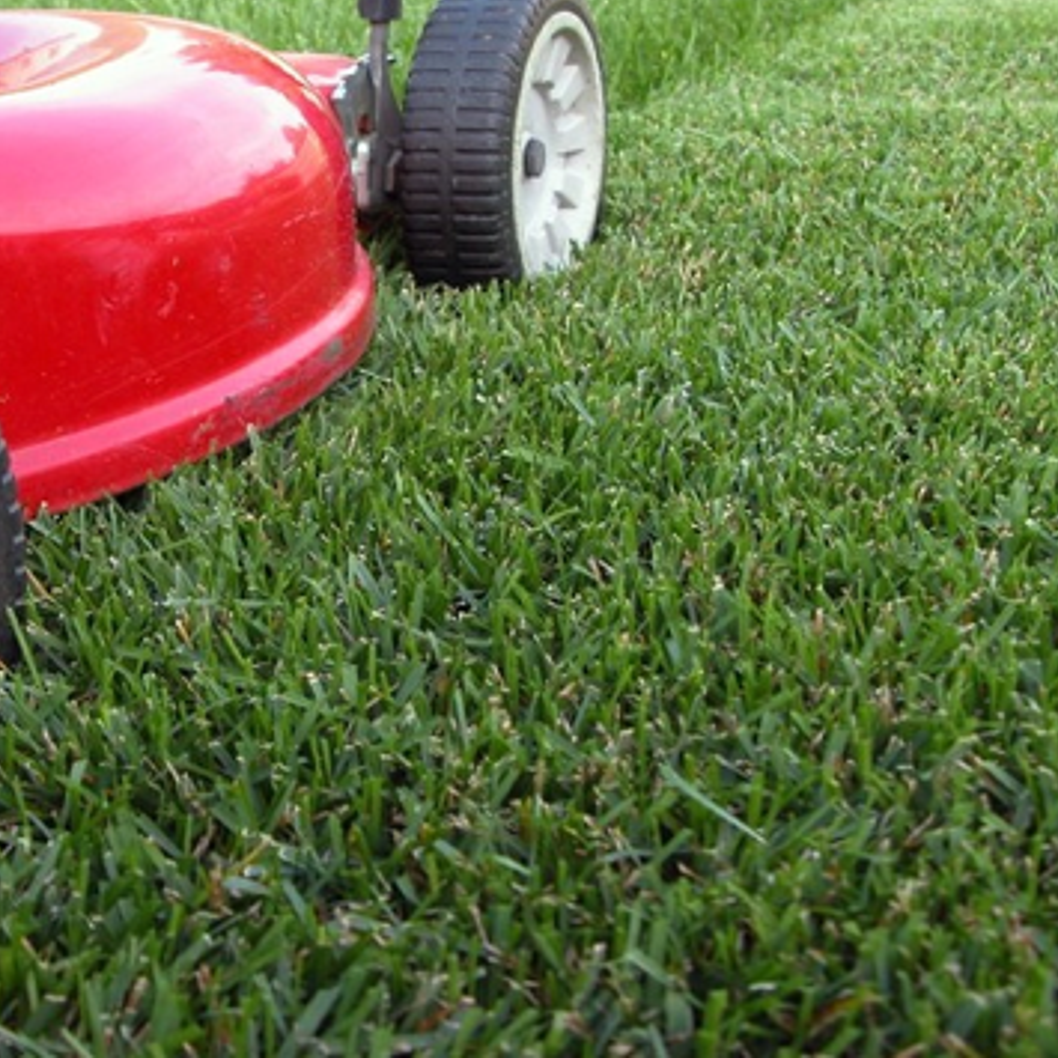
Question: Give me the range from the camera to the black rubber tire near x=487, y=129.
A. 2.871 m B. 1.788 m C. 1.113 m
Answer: B. 1.788 m

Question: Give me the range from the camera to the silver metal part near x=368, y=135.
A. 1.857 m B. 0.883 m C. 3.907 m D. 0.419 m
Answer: A. 1.857 m

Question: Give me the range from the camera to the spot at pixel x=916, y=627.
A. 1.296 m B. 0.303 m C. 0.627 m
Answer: A. 1.296 m

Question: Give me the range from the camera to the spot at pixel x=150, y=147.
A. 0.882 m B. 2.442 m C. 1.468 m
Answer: C. 1.468 m

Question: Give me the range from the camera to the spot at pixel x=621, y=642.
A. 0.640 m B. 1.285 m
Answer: B. 1.285 m

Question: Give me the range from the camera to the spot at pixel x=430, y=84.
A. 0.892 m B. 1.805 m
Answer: B. 1.805 m

